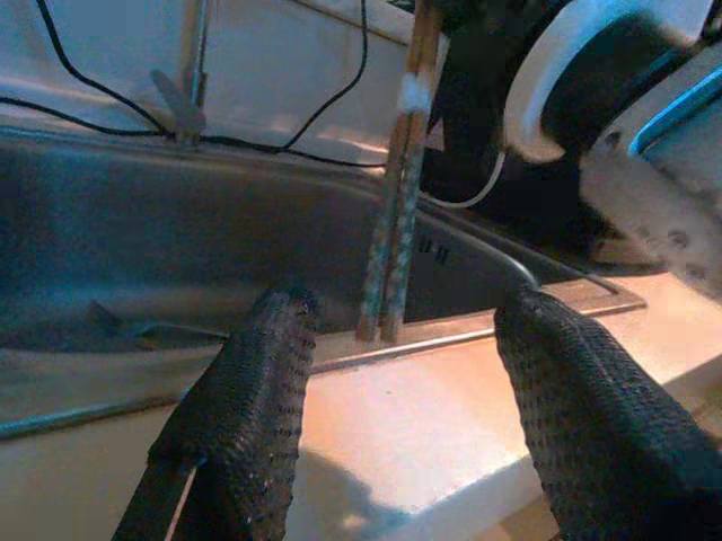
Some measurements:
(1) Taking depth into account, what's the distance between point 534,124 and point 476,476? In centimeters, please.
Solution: My estimate is 11.5 centimeters.
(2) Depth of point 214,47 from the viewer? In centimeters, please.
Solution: Depth: 53.7 centimeters.
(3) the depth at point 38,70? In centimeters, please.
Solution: It's roughly 45.3 centimeters from the lens.
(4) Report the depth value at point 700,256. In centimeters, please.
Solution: Somewhere near 11.9 centimeters.
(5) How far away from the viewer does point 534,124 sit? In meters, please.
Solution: About 0.135 meters.
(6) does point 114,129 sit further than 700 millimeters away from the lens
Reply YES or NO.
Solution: NO
